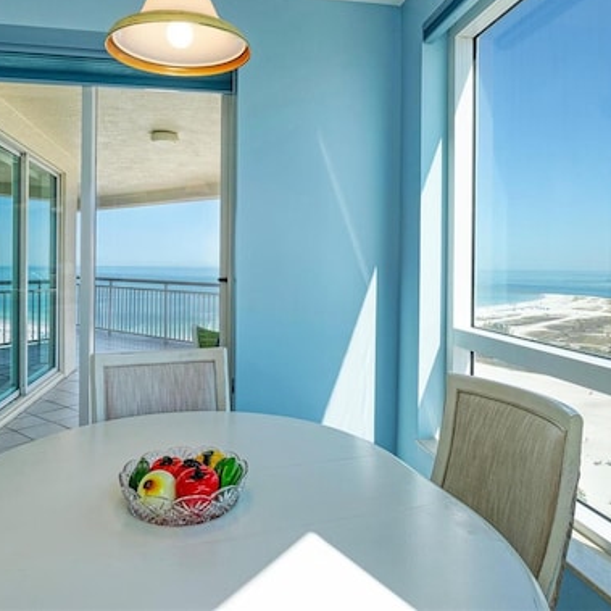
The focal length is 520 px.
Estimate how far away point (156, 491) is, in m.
0.973
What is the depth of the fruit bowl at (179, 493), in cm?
97.8
